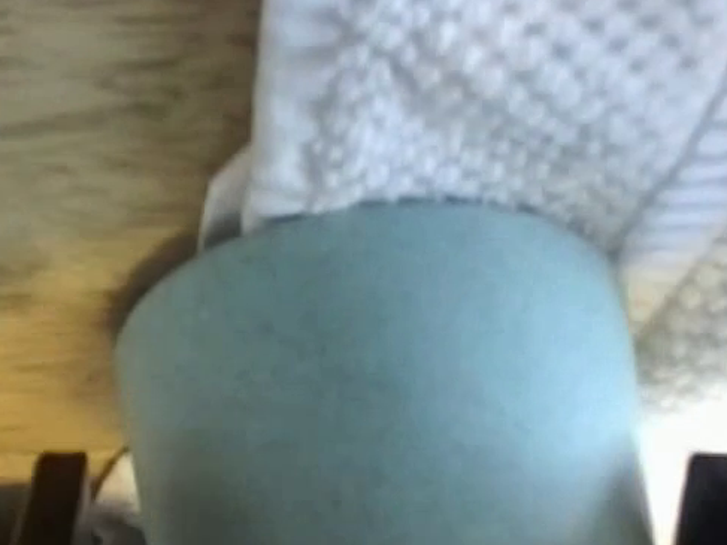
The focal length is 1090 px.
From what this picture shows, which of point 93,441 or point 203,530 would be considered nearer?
point 203,530

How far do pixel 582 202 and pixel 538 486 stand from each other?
0.041 meters

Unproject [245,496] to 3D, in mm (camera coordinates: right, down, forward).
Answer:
(-16, 31, 150)

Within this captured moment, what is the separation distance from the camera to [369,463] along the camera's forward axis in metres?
0.146

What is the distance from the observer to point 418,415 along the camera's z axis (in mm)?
147

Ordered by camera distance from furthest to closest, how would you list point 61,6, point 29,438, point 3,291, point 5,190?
point 29,438
point 3,291
point 5,190
point 61,6

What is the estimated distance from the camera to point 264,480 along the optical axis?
149mm

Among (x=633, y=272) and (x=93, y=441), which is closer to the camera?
(x=633, y=272)

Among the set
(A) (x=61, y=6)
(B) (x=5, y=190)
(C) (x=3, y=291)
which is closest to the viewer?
(A) (x=61, y=6)

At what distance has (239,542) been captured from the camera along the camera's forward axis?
149 millimetres

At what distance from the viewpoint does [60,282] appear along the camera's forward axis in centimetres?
17.3

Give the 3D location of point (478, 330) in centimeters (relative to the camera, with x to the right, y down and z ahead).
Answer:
(1.5, 0.8, 15.3)

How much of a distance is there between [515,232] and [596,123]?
2.0 centimetres

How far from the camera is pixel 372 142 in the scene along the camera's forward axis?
0.476ft

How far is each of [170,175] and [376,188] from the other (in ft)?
0.095

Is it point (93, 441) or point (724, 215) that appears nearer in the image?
point (724, 215)

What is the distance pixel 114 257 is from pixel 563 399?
7.0 centimetres

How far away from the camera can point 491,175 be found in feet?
0.511

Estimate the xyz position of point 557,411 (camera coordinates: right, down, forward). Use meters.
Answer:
(0.026, 0.019, 0.155)

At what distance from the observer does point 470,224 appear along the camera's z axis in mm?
157

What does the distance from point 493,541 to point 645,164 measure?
0.054 metres

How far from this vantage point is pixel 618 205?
0.164 m

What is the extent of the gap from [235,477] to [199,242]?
0.038 m
